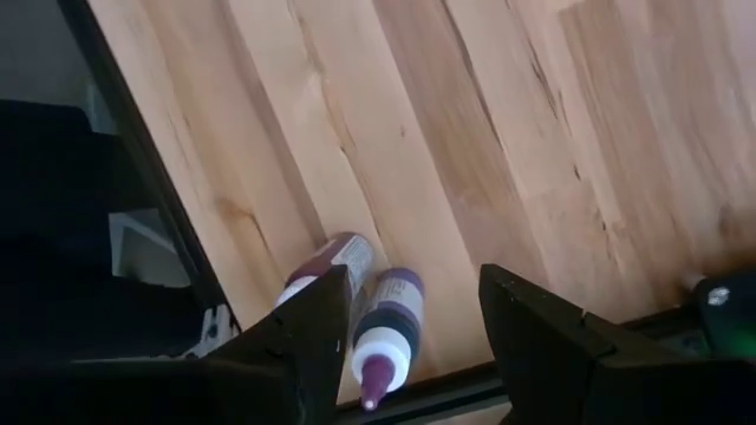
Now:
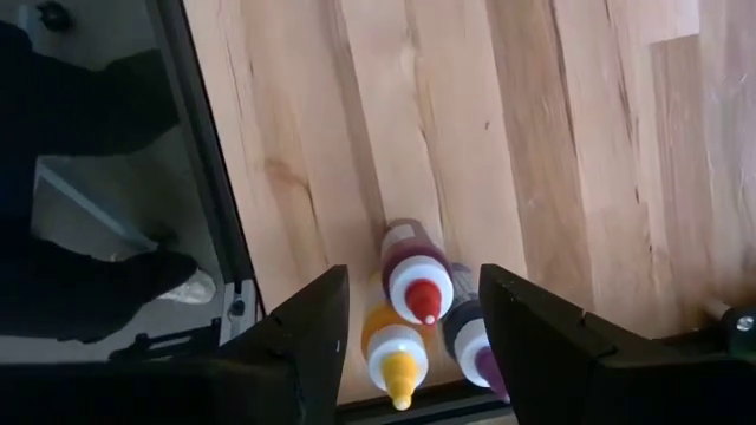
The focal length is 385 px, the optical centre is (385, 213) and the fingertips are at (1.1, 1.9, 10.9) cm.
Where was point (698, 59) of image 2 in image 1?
[616, 14]
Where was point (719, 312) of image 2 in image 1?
[693, 284]
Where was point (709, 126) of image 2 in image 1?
[645, 83]
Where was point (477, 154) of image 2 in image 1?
[399, 160]
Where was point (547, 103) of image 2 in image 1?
[459, 98]
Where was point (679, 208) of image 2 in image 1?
[629, 177]
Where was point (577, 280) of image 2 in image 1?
[529, 270]
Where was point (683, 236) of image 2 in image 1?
[640, 207]
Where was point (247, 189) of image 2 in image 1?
[205, 228]
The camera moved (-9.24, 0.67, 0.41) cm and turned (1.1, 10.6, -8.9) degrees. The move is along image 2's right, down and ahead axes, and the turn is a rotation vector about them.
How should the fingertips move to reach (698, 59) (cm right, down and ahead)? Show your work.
In image 1: (616, 14)
Lens distortion: small
Corrected for the turn = (616, 14) rotated by (-1.1, -10.6, 8.9) degrees = (550, 70)
Parallax in x = 550 - 698 = -148 px
Pixels from centre = 550 - 385 = 165 px
Depth = (focal length * move right - pixels from centre * move ahead) / parallax = (385 * (-9.24) - 165 * 0.41) / (-148) = (-3557.4 - 67.65) / (-148) = -3625.05 / (-148) = 24.5 cm
Right of the camera ≈ 20.3 cm
Down from the camera ≈ -10.0 cm
From the fingertips = (right, down, depth) - fingertips = (20.3, -10.0, 24.5) - (1.1, 1.9, 10.9) = (19.2, -11.9, 13.6) cm
Between the fingers? no
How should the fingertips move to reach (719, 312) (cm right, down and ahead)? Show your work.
In image 1: (693, 284)
Lens distortion: small
Corrected for the turn = (693, 284) rotated by (-1.1, -10.6, 8.9) degrees = (579, 320)
Parallax in x = 579 - 719 = -140 px
Pixels from centre = 579 - 385 = 194 px
Depth = (focal length * move right - pixels from centre * move ahead) / parallax = (385 * (-9.24) - 194 * 0.41) / (-140) = (-3557.4 - 79.54) / (-140) = -3636.94 / (-140) = 26.0 cm
Right of the camera ≈ 23.0 cm
Down from the camera ≈ 6.8 cm
From the fingertips = (right, down, depth) - fingertips = (23.0, 6.8, 26.0) - (1.1, 1.9, 10.9) = (21.9, 4.9, 15.1) cm
Between the fingers? no
